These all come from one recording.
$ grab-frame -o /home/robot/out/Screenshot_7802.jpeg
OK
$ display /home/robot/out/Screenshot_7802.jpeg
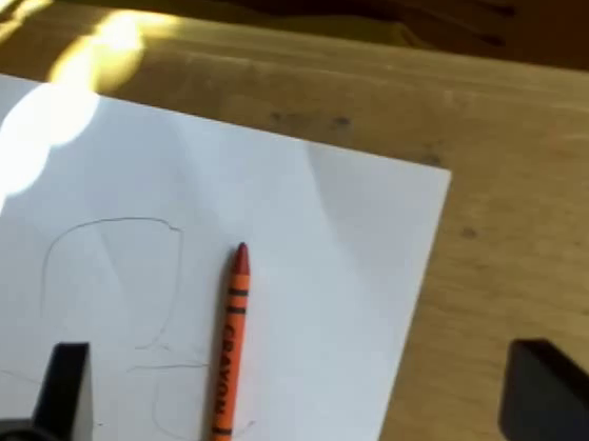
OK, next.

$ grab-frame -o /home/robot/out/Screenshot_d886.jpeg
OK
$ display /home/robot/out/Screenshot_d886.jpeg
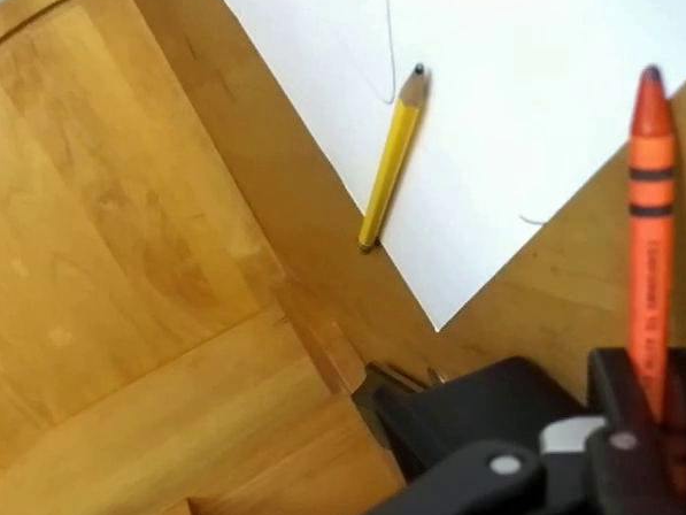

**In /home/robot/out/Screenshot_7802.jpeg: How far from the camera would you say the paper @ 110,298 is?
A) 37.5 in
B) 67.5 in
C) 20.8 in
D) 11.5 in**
D) 11.5 in

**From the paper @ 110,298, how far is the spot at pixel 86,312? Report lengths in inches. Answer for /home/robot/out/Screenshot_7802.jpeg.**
0.4 in

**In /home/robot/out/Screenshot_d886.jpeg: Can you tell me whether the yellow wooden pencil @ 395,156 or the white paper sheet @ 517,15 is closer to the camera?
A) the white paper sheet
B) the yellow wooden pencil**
A) the white paper sheet

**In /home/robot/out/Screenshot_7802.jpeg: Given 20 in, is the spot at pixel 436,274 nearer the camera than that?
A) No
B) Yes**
B) Yes

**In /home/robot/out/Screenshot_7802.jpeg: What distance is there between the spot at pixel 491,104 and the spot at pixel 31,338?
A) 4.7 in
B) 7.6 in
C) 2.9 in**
B) 7.6 in

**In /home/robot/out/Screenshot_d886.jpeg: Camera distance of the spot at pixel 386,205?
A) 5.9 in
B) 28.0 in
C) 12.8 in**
C) 12.8 in

